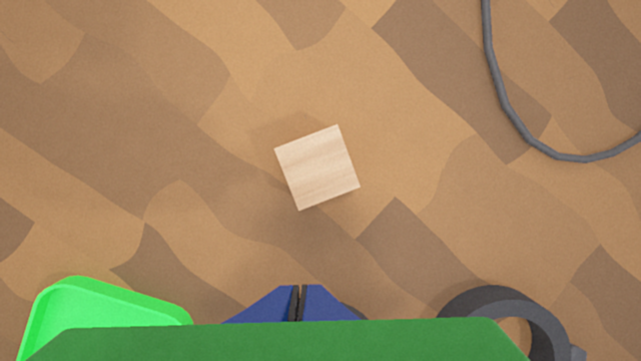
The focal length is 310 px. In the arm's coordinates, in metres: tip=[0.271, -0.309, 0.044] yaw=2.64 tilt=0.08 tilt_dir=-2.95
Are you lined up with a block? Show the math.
Block: pixel (317, 167)
Where the gripper would land: (300, 223)
Gap right in the image: about 0.012 m
Gap up in the image: about 0.044 m
Image right, in the arm's axes = (cos(yaw), sin(yaw)) = (cos(2.64), sin(2.64)) = (-0.877, 0.481)
Image up, in the arm's axes = (-sin(yaw), cos(yaw)) = (-0.481, -0.877)
Move = gap right * image right + gap up * image up = 0.012 * (-0.877, 0.481) + 0.044 * (-0.481, -0.877) = (-0.032, -0.033) m
Goal = tip + move = (0.271, -0.309) + (-0.032, -0.033) = (0.239, -0.342) m
Length of the move = sqrt((-0.032)^2 + (-0.033)^2) = 0.046 m
Lined up (within 0.02 m)? 0.046 >= 0.02, so no
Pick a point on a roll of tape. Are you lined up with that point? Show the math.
Roll of tape: pixel (514, 304)
Where the gripper would land: (300, 223)
Gap right in the image: about 0.153 m
Gap up in the image: about -0.061 m
Image right, in the arm's axes = (cos(yaw), sin(yaw)) = (cos(2.64), sin(2.64)) = (-0.877, 0.481)
Image up, in the arm's axes = (-sin(yaw), cos(yaw)) = (-0.481, -0.877)
Move = gap right * image right + gap up * image up = 0.153 * (-0.877, 0.481) + (-0.061) * (-0.481, -0.877) = (-0.105, 0.127) m
Goal = tip + move = (0.271, -0.309) + (-0.105, 0.127) = (0.166, -0.182) m
Length of the move = sqrt((-0.105)^2 + 0.127^2) = 0.165 m
Lined up (within 0.02 m)? 0.165 >= 0.02, so no
